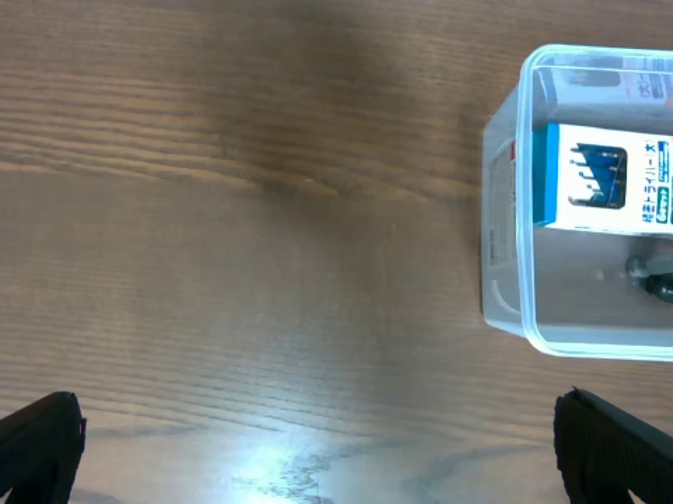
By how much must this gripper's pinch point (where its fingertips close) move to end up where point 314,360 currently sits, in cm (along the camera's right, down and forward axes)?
(-1.4, 4.7, 24.5)

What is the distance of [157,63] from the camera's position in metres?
0.359

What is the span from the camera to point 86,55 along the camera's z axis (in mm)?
356

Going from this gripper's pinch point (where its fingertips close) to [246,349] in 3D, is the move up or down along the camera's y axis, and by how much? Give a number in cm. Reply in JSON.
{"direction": "down", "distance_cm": 3.9}

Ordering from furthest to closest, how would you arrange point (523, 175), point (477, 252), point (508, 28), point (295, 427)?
point (508, 28), point (477, 252), point (295, 427), point (523, 175)

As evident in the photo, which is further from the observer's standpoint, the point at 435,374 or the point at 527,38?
the point at 527,38

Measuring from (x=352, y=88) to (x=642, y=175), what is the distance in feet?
0.761

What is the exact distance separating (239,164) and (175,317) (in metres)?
0.126

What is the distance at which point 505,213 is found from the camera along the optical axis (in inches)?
11.51

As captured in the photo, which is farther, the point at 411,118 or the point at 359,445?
the point at 411,118

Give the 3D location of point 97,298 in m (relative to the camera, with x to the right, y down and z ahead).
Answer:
(-0.178, 0.035, 0.335)

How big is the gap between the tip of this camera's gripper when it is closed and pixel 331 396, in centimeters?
25.4

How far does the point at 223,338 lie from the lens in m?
0.338

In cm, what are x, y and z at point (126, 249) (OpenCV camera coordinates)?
(-15.8, -0.2, 34.0)

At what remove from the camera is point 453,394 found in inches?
13.52

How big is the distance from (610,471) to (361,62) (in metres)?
0.351

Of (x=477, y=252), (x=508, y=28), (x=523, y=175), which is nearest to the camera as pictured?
(x=523, y=175)

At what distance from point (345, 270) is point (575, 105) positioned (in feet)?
0.724

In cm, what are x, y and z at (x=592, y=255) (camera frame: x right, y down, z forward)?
(20.3, 0.3, 36.3)

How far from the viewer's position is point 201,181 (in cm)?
35.0

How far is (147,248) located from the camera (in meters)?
0.342

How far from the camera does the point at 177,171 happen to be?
350mm

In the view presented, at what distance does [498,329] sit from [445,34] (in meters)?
0.244

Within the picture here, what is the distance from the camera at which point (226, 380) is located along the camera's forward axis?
13.16 inches

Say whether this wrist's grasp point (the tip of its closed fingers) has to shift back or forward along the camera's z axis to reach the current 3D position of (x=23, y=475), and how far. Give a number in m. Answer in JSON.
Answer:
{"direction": "back", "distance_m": 0.024}

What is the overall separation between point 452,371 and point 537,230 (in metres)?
0.131

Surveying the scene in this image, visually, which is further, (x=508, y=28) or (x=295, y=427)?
(x=508, y=28)
